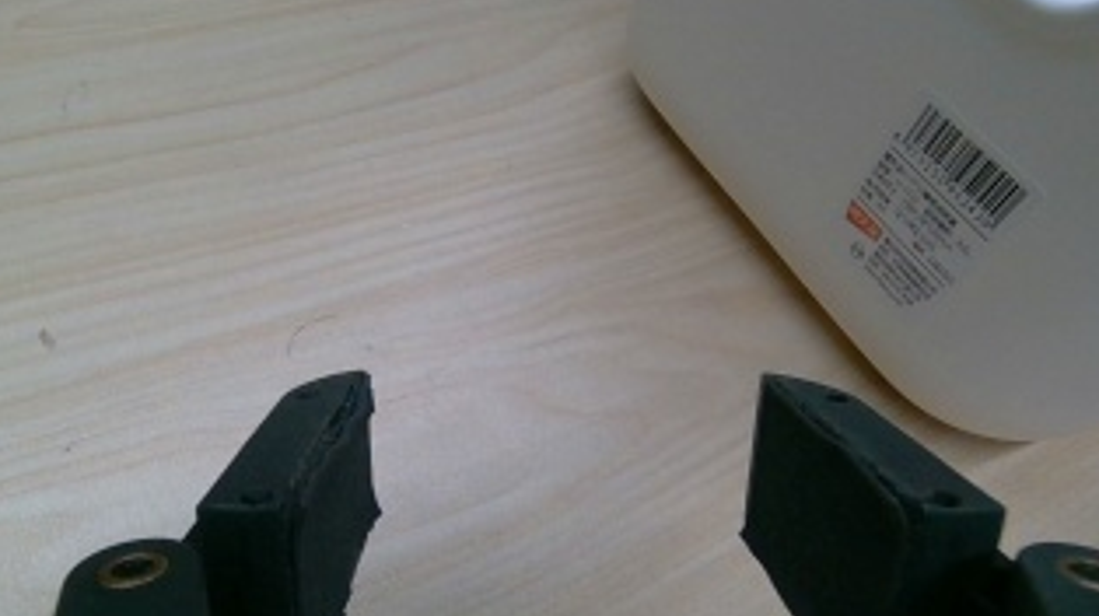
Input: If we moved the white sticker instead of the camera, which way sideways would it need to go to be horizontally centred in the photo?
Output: left
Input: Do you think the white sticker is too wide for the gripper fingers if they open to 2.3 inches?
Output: no
